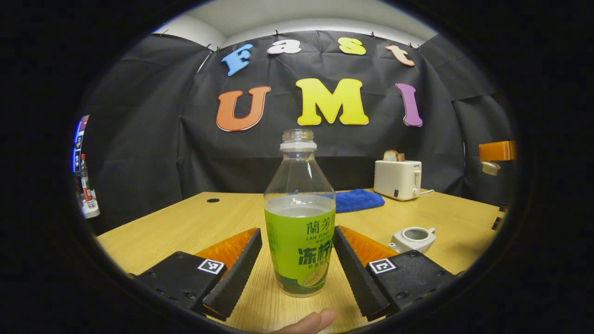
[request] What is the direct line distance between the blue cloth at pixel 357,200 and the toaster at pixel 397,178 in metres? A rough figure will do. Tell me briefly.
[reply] Best guess: 0.18 meters.
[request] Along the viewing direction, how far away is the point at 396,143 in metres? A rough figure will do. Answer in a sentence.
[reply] Its depth is about 0.59 meters.
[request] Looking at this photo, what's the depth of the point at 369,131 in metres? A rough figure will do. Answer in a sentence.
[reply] It's 0.59 meters away.
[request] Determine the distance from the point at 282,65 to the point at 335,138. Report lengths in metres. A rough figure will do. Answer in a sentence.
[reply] It comes to 0.56 meters.
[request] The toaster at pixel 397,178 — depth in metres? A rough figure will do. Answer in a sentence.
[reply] The toaster at pixel 397,178 sits about 0.44 meters away.
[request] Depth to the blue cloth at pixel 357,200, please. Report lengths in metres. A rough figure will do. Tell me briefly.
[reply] Looks like 0.44 meters.
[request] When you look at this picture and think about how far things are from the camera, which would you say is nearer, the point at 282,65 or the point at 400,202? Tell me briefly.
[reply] Closer: the point at 400,202
